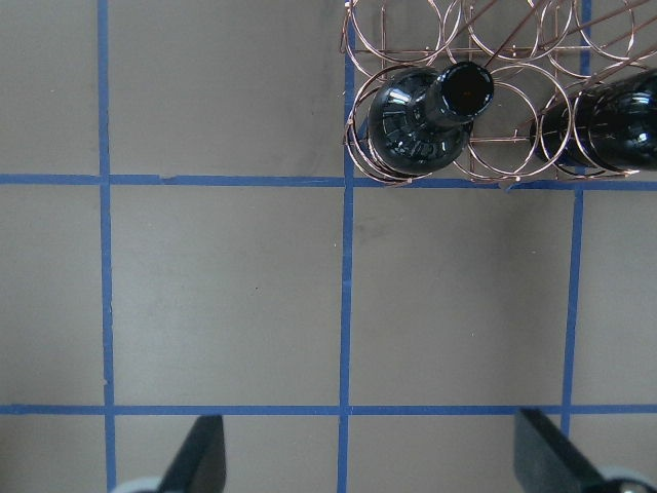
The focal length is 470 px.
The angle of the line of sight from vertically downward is 5 deg.
